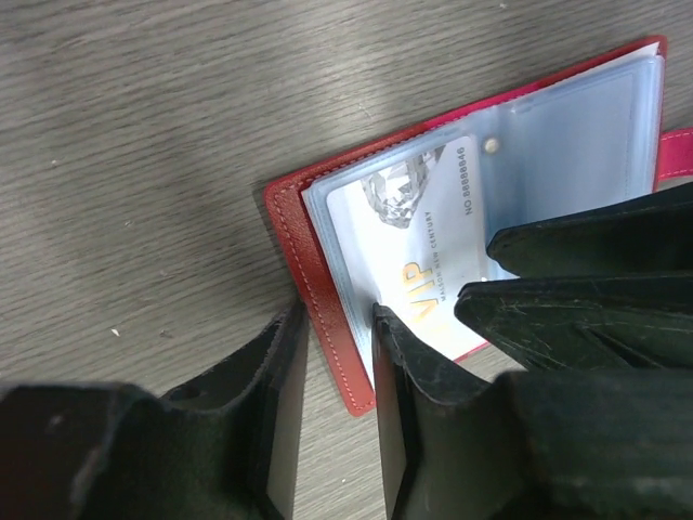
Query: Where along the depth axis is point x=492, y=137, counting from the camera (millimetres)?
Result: 146 mm
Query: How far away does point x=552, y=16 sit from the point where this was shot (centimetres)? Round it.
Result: 14 cm
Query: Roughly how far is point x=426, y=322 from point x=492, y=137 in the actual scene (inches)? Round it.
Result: 3 in
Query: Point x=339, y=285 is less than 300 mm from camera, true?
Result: yes
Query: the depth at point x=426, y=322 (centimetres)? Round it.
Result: 17 cm
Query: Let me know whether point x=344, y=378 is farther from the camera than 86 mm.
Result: yes
